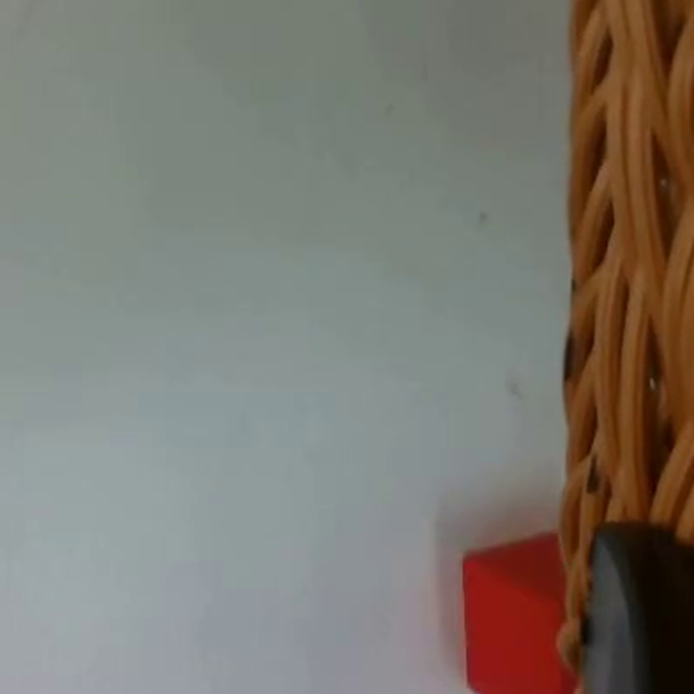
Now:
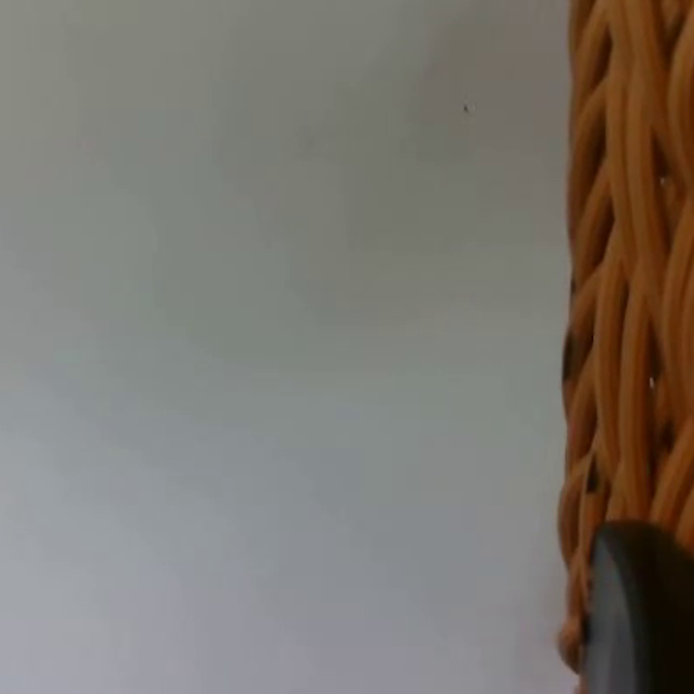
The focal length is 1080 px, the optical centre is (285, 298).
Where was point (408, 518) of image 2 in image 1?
[52, 589]
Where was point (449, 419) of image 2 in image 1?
[56, 483]
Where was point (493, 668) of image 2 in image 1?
[212, 672]
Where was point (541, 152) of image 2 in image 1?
[44, 193]
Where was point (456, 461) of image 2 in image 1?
[83, 516]
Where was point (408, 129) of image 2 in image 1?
out of view
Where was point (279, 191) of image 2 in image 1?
out of view
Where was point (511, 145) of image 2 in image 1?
[4, 202]
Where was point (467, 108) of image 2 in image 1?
out of view
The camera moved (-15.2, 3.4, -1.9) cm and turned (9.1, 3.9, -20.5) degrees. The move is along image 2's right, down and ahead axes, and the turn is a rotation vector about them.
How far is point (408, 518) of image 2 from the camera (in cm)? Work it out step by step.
In image 1: (52, 589)
Lens distortion: small
Corrected for the turn = (52, 589) rotated by (-9.1, -3.9, 20.5) degrees = (-165, 663)
Parallax in x = -165 − 408 = -573 px
Pixels from centre = -165 − 285 = -450 px
Depth = (focal length × move right − pixels from centre × move ahead) / parallax = (1080 × (-15.2) − (-450) × (-1.9)) / (-573) = (-16416 − 855) / (-573) = -17271 / (-573) = 30.1 cm
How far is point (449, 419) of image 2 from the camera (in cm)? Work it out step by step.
In image 1: (56, 483)
Lens distortion: small
Corrected for the turn = (56, 483) rotated by (-9.1, -3.9, 20.5) degrees = (-115, 555)
Parallax in x = -115 − 449 = -564 px
Pixels from centre = -115 − 285 = -400 px
Depth = (focal length × move right − pixels from centre × move ahead) / parallax = (1080 × (-15.2) − (-400) × (-1.9)) / (-564) = (-16416 − 760) / (-564) = -17176 / (-564) = 30.5 cm
